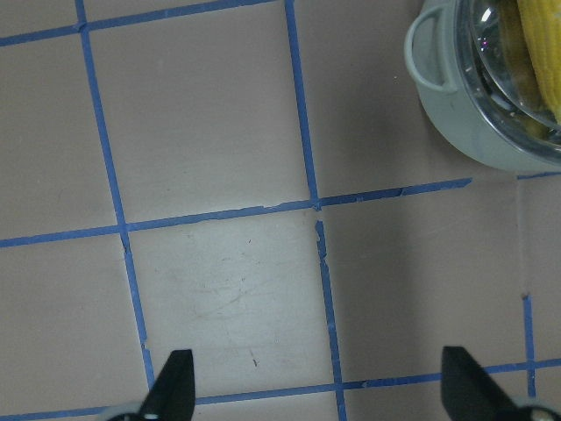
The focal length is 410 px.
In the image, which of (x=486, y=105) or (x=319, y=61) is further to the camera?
(x=319, y=61)

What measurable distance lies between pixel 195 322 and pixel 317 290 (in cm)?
15.6

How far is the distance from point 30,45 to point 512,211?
58.3 centimetres

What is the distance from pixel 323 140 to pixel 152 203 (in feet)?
0.70

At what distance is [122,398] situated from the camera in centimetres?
52.6

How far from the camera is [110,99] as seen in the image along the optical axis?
46.9 cm

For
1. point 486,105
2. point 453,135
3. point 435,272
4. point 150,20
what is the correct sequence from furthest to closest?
point 435,272
point 150,20
point 453,135
point 486,105

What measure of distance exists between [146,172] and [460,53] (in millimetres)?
351

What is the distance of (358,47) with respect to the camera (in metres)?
0.45

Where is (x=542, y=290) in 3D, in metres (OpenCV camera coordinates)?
(0.304, 0.097, 0.488)

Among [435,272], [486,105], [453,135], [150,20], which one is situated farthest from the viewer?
[435,272]

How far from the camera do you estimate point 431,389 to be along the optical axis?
1.670 ft

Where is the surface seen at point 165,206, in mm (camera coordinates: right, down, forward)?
(-146, -3, 488)

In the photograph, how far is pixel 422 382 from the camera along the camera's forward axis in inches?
20.03

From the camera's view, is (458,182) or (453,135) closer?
(453,135)

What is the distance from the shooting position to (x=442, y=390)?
13.5cm

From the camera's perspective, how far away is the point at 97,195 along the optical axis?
489 mm

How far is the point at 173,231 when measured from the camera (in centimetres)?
49.1

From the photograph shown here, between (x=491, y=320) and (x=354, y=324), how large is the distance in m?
0.17

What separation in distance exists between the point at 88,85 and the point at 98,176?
10.4cm

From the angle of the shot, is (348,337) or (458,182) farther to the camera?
(348,337)

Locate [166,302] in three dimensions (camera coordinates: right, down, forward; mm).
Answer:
(-150, 114, 505)

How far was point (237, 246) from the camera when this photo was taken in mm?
491
